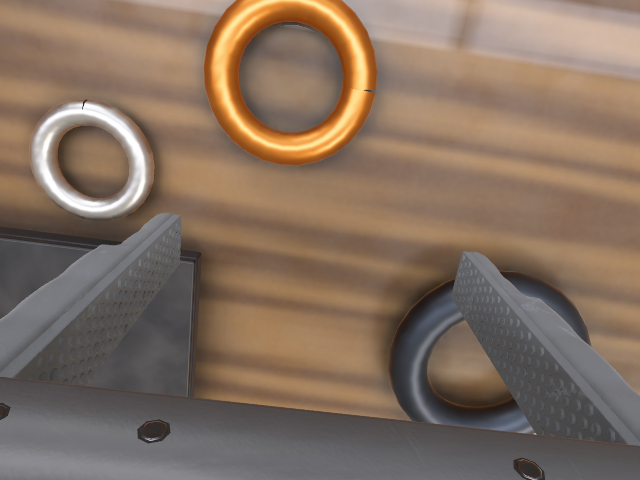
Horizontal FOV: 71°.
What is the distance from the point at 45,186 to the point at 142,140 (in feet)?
0.264

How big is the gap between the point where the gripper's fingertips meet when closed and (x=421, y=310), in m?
0.175

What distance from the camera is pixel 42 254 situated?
33.2 cm

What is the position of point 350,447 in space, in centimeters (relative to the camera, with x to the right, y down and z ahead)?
(0.5, 3.2, 7.0)

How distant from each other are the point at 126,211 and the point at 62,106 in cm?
8.3

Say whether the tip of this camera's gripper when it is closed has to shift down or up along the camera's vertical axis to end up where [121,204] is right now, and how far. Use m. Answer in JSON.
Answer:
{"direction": "up", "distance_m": 0.034}

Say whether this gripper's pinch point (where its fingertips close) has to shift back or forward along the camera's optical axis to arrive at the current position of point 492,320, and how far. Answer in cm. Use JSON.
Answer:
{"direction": "back", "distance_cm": 4.2}

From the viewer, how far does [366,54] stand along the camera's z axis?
0.294 m

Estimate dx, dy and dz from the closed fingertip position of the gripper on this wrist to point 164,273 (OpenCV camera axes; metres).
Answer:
(-0.065, 0.006, -0.023)

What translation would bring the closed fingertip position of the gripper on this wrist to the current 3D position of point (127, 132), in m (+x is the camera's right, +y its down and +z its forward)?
(-0.136, -0.084, 0.107)

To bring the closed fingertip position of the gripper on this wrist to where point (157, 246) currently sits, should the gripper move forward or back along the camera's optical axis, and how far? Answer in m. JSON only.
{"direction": "back", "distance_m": 0.038}

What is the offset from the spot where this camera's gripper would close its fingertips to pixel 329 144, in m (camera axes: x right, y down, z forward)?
(0.006, -0.075, 0.104)

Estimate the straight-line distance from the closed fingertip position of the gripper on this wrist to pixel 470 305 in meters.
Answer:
0.069

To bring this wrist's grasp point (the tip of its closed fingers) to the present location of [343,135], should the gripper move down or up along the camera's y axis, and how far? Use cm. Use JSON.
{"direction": "up", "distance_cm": 8.1}

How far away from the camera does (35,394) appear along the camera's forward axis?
0.234ft

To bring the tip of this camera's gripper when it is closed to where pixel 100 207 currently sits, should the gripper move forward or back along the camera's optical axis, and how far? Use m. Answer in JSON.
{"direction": "forward", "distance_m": 0.125}

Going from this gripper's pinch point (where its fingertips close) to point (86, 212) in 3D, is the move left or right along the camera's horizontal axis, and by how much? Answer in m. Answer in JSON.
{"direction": "left", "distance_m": 0.175}

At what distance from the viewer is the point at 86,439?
0.064 metres

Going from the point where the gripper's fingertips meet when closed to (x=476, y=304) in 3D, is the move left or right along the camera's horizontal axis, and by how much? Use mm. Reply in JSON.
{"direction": "right", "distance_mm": 64}

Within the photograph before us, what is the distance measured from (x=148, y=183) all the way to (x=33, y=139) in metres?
0.083
